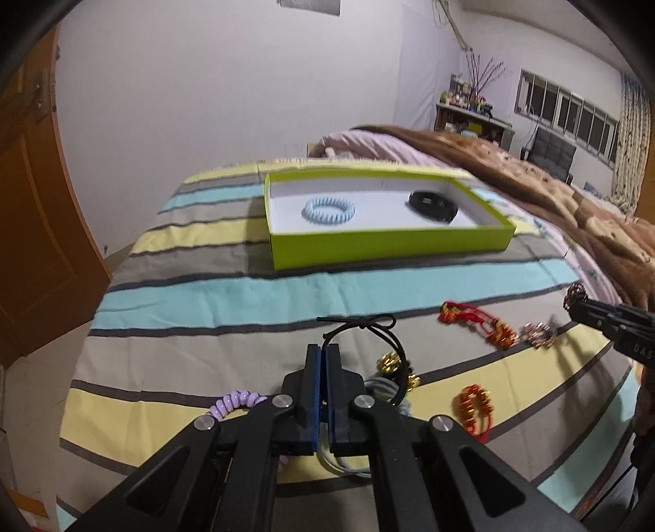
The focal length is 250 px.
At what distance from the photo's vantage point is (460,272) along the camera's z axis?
217 mm

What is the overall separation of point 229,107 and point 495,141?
7.197ft

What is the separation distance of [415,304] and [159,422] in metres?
0.196

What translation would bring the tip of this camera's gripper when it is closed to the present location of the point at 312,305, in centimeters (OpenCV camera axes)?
(-0.9, -2.0, 5.0)

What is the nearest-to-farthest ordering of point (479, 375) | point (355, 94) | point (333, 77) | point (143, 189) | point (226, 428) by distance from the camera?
point (226, 428) → point (479, 375) → point (143, 189) → point (333, 77) → point (355, 94)

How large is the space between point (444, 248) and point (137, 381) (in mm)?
281

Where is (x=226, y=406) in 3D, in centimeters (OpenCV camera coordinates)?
(-5.5, 6.7, 12.0)

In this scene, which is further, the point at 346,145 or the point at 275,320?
the point at 346,145

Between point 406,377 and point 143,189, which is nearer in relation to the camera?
point 406,377

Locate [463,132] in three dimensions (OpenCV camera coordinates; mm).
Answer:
(1320, -1458, 1803)

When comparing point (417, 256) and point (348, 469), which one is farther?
point (417, 256)

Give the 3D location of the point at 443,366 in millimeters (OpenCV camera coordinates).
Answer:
(79, 54, 149)

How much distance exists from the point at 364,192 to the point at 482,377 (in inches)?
10.58

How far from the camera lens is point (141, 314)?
0.534 feet

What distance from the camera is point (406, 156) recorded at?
57.3 cm

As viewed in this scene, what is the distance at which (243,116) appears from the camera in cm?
99.1

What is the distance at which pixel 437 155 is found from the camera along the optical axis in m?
0.609

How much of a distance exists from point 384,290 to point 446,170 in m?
0.410

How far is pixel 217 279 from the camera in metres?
0.195

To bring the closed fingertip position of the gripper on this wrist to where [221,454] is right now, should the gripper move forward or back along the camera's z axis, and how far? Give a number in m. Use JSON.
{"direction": "back", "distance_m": 0.074}

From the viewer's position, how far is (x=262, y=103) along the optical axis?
999 millimetres

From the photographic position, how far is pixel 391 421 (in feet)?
0.214

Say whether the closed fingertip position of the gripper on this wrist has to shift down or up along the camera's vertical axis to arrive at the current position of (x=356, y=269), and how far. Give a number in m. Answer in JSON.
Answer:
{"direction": "up", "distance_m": 0.048}

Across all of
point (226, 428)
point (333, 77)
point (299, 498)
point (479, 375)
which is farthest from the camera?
point (333, 77)

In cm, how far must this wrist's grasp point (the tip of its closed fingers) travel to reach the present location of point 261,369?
4.4

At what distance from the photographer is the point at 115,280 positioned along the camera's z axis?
187mm

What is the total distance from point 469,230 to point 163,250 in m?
0.311
